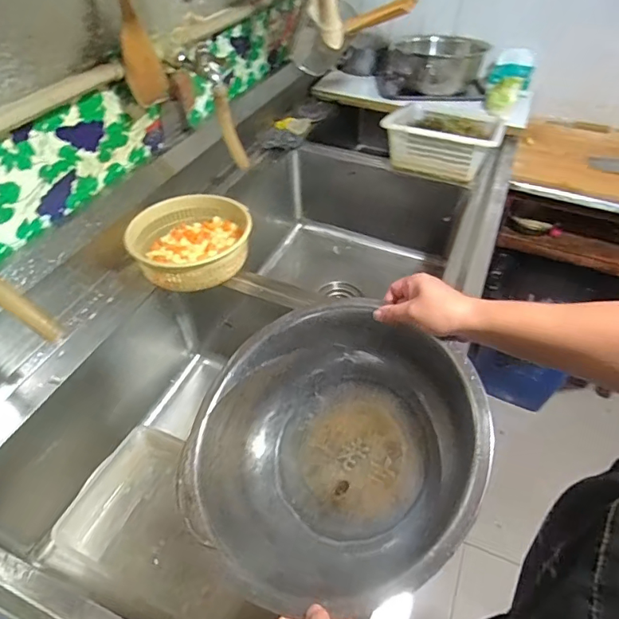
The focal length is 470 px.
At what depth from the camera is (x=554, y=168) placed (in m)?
1.176

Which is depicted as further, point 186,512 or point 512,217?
point 512,217

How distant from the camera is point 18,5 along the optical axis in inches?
22.98

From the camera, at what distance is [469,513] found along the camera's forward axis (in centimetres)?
40.4

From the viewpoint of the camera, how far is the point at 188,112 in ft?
3.105

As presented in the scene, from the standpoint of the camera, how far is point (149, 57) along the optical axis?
29.39 inches

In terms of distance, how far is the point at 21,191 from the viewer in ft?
2.206

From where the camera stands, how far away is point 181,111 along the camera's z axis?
92.6 centimetres

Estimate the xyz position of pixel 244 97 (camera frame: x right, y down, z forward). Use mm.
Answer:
(-148, -486, 1054)

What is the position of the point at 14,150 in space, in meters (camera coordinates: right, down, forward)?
(-0.399, -0.218, 0.642)

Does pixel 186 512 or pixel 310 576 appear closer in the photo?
pixel 310 576

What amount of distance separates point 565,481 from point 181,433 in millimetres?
1001

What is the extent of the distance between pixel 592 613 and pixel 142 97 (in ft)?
2.747

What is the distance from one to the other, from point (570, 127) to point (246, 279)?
1.124 metres

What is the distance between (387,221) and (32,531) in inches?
37.64

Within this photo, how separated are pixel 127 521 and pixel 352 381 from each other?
46.4 centimetres

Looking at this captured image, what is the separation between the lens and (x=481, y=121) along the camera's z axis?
3.900 ft

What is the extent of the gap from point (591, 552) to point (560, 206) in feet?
3.716

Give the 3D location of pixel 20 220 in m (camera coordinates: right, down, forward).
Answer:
(-0.414, -0.130, 0.683)

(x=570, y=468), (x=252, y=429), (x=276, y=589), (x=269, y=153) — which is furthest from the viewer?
(x=570, y=468)

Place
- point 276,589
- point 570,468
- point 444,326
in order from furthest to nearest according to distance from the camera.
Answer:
point 570,468
point 444,326
point 276,589

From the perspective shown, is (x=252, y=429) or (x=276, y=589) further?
(x=252, y=429)

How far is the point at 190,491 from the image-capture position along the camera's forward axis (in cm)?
51.2
